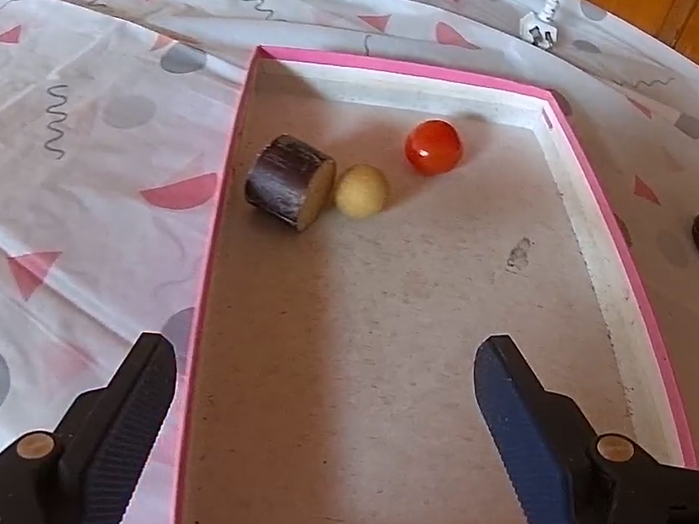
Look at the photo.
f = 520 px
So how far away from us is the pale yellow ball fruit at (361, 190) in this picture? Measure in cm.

22.3 centimeters

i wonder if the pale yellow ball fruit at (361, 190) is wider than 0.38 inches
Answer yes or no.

yes

